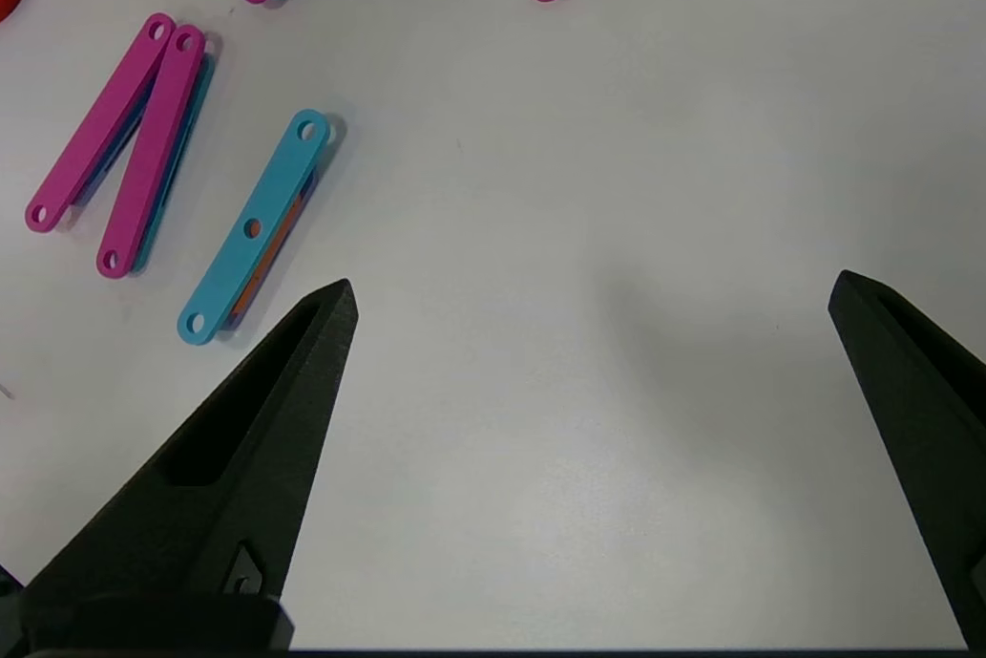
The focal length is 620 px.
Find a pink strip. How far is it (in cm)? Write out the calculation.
Location: (68, 177)
Endpoints: (33, 230), (169, 18)
Size in pixels = √((169 - 33)² + (230 - 18)²) = 252 px
Actual size ≈ 12.9 cm
Distance = focal length · actual size / size in pixels = 620 · 12.9 / 252 = 31.7 cm
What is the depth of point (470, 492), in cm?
24.6
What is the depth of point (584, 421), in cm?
23.7
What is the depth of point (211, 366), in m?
0.288
